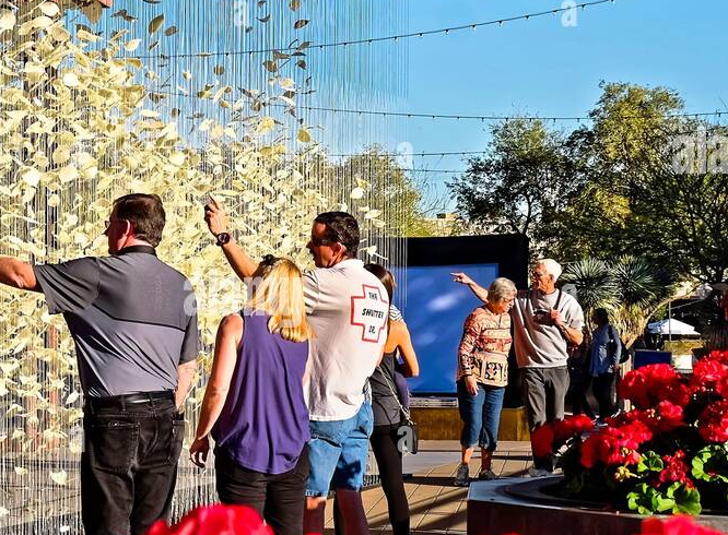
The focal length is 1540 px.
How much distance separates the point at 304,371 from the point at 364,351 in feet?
2.00

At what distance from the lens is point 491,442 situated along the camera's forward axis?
1063cm

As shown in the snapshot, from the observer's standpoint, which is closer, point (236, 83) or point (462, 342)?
point (236, 83)

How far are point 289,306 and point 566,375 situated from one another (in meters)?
5.63

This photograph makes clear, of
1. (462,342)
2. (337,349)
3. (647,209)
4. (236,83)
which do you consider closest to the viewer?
(337,349)

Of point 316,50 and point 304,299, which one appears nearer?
point 304,299

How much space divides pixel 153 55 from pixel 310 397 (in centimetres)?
236

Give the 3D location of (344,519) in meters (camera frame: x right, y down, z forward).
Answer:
(-0.07, 1.00, 6.10)

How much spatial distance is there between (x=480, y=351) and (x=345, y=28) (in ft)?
7.97

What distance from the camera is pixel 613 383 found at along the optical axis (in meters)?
15.1

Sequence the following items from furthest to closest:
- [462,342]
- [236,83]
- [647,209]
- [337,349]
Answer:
[647,209], [462,342], [236,83], [337,349]

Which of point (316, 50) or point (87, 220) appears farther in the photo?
point (316, 50)

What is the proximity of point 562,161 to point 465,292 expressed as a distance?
79.8 feet

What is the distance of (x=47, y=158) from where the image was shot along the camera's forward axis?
21.4ft

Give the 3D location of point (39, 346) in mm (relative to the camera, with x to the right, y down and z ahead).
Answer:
(-1368, 333, 6443)

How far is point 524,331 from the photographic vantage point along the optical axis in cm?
1046

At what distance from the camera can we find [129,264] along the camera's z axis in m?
4.91

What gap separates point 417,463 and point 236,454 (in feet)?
25.2

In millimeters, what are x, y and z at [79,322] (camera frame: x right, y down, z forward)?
(-903, 174, 4856)

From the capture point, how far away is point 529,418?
33.9 feet

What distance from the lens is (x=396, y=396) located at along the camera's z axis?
7012 millimetres

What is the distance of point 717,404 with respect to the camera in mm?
4623

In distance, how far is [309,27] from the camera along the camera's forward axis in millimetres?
8640
